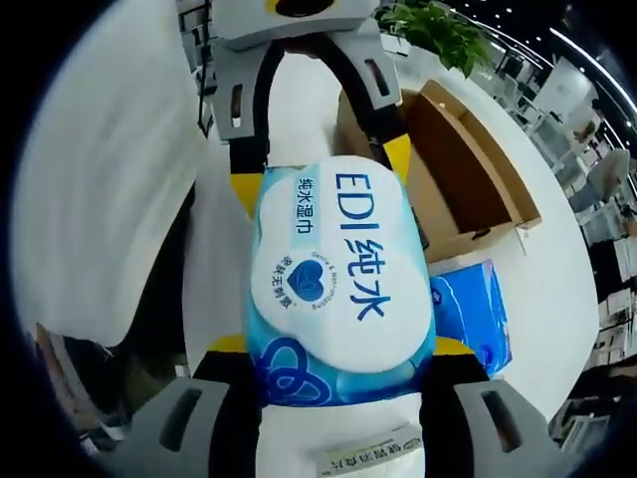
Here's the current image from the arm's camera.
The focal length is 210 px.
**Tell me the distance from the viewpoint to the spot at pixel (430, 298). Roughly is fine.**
approximately 3 inches

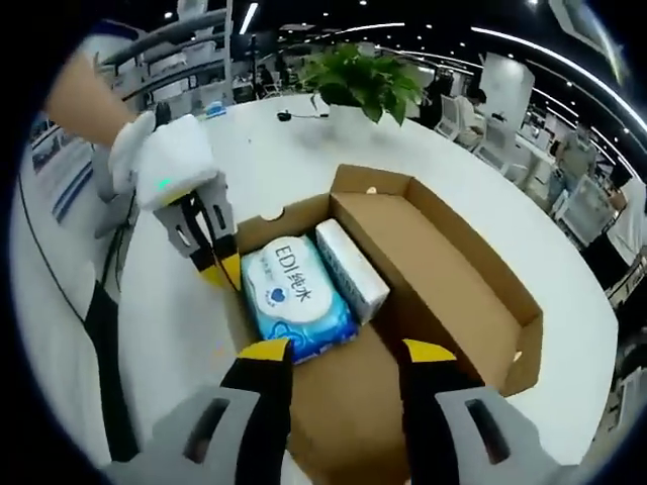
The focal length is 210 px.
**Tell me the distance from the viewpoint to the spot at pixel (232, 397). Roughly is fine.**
approximately 2 inches

